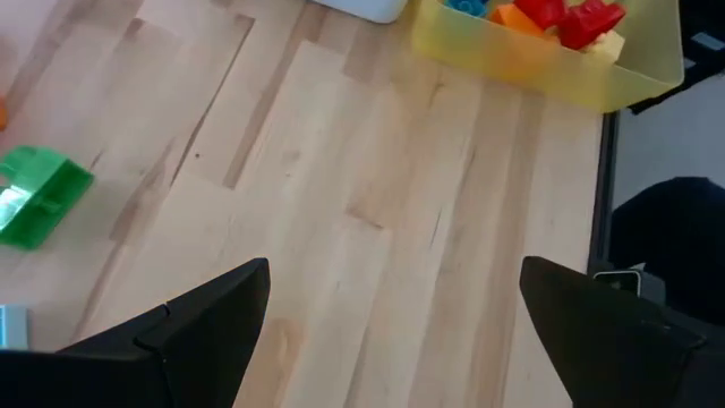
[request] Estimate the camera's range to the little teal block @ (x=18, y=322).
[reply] about 22.5 cm
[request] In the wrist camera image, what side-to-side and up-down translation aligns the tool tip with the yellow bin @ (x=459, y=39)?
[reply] right 7.4 cm, then up 8.5 cm
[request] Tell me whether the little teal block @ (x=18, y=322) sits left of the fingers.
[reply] yes
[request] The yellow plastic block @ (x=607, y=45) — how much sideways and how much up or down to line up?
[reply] right 23.6 cm, then up 8.4 cm
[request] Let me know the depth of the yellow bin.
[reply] about 33.0 cm
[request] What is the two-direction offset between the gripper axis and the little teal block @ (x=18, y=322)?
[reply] left 22.5 cm, then down 8.9 cm
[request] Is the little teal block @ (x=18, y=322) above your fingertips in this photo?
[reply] no
